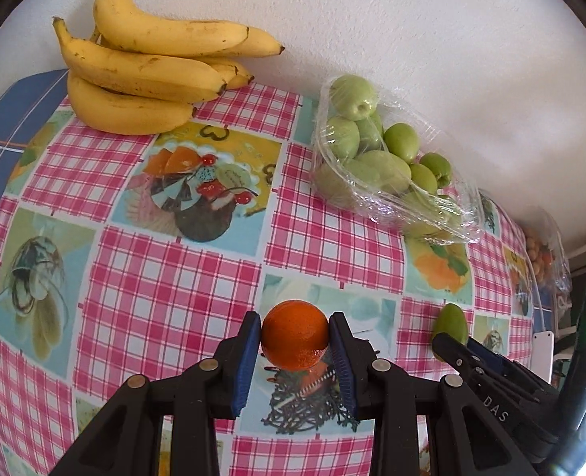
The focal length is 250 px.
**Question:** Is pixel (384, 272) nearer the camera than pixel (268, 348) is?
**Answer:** Nope.

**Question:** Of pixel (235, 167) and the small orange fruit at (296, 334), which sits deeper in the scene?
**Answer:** Pixel (235, 167).

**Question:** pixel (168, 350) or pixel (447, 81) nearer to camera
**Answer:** Pixel (168, 350).

